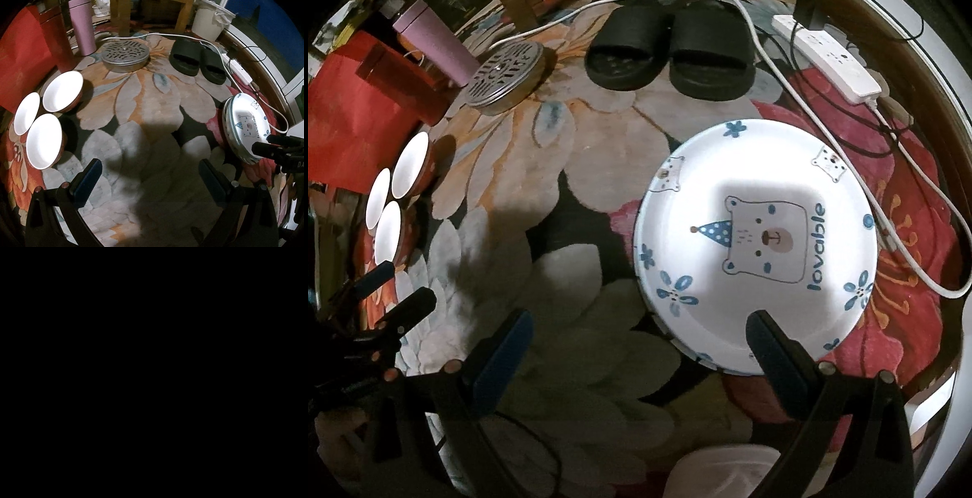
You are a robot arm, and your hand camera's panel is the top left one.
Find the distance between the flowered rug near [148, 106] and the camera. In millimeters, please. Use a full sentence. The flowered rug near [148, 106] sits 252mm from the camera.
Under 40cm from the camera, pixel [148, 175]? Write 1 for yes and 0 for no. 1
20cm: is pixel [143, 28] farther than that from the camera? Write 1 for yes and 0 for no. 1
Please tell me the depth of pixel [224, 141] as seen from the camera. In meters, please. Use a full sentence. Relative to the camera, pixel [224, 141] sits at a depth of 0.247m.
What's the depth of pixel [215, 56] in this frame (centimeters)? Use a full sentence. The camera is separated from pixel [215, 56] by 30.9cm.
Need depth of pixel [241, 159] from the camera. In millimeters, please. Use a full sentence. The camera is separated from pixel [241, 159] by 202mm.
